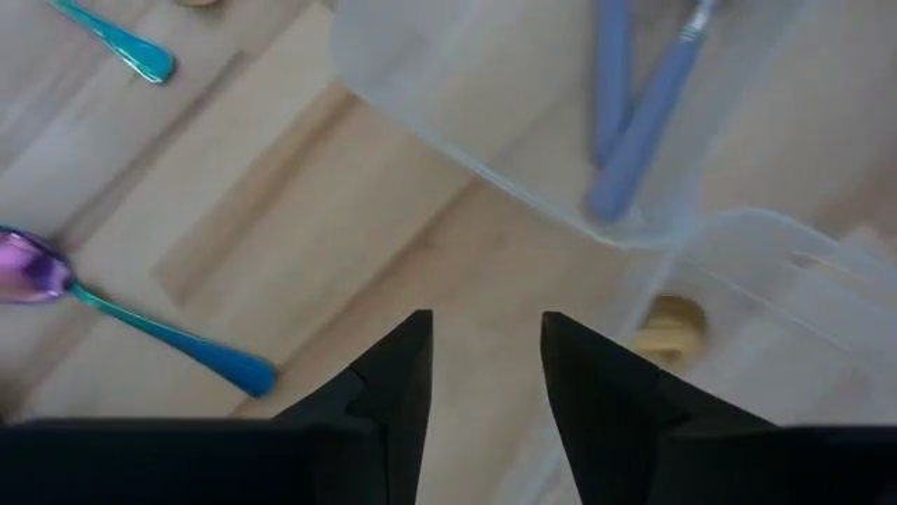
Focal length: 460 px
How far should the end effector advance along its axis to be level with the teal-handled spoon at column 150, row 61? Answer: About 17.8 centimetres
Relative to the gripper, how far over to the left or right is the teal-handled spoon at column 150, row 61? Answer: Left by 18.0 centimetres
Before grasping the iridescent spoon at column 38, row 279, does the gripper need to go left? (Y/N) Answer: Y
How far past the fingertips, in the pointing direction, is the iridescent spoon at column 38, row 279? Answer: About 14.1 centimetres
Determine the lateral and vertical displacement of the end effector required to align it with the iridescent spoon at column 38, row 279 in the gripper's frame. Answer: Left by 24.8 centimetres, then down by 4.5 centimetres
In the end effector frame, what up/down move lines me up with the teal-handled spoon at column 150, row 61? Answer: Up by 7.3 centimetres
